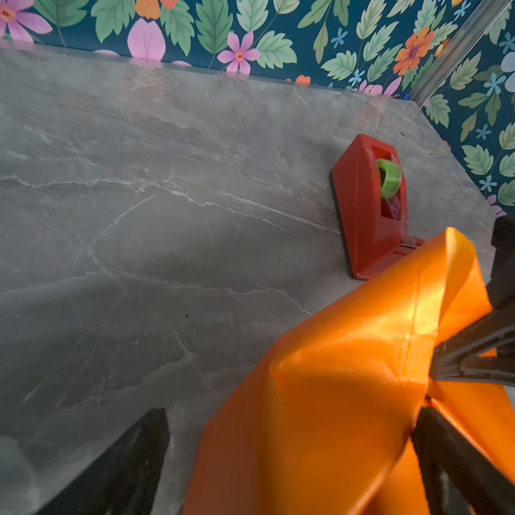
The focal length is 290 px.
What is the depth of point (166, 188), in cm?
27.0
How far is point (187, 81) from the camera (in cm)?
35.0
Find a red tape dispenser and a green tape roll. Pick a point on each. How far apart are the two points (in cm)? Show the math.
Red tape dispenser: at (367, 174), depth ~ 32.1 cm
Green tape roll: at (392, 172), depth ~ 31.6 cm
Gap in the image plane ~ 2.7 cm
Depth gap = 32.1 - 31.6 = 0.5 cm
Straight-line distance = sqrt(gap in the image plane**2 + depth gap**2) = sqrt(2.7**2 + 0.5**2) = 2.7 cm
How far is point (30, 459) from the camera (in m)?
0.156
